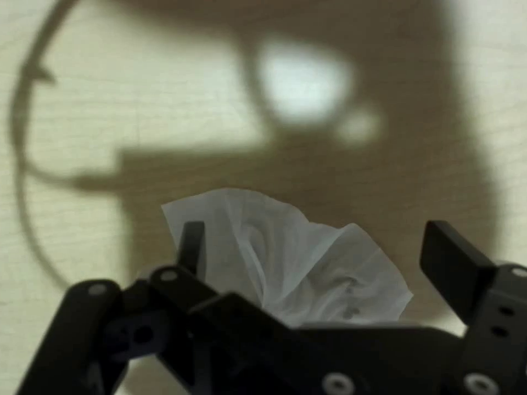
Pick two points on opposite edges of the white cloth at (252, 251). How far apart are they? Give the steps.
Real span: about 16.0 cm
Edges: (168, 224), (407, 303)
Apparent span = sqrt((407 - 168)^2 + (303 - 224)^2) = 252 px
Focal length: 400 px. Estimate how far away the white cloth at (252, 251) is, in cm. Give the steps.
Depth = focal length * real span / apparent span = 400 * 16.0 / 252 = 25.4 cm
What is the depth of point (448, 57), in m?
0.222
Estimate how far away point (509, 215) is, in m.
0.242
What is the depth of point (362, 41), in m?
0.222
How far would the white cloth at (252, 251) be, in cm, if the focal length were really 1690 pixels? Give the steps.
Depth = focal length * real span / apparent span = 1690 * 16.0 / 252 = 107.3 cm
